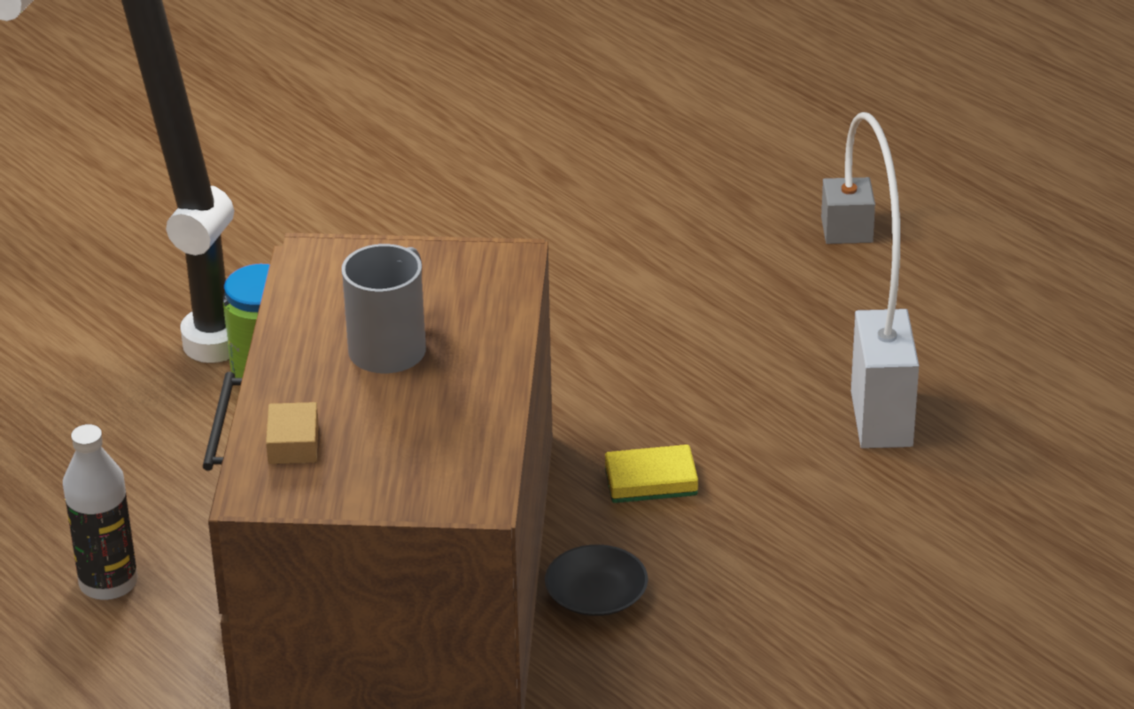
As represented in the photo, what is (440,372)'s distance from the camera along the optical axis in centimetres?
297.2

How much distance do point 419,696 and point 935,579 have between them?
582 mm

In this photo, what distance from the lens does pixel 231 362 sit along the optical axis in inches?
133.45

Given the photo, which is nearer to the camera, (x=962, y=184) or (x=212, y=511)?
(x=212, y=511)

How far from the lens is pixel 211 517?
2.815 m

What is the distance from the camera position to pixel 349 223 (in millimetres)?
3651

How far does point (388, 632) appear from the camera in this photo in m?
2.873

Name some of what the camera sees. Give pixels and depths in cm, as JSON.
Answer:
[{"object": "bowl", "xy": [596, 580], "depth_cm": 312.1}, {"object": "box", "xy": [292, 432], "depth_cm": 285.6}]

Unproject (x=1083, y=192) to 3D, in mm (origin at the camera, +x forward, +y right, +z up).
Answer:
(3680, 648, 203)

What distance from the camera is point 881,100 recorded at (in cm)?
385.3

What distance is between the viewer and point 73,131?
12.545 feet

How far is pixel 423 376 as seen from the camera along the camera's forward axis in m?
2.968

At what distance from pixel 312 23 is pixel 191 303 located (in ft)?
2.418

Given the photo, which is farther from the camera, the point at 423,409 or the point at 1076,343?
the point at 1076,343

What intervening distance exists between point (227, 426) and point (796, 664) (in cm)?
73.8

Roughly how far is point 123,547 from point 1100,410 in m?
1.111

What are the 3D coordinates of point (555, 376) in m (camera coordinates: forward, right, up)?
(3.404, -0.014, -0.025)

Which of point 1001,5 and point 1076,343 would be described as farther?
point 1001,5
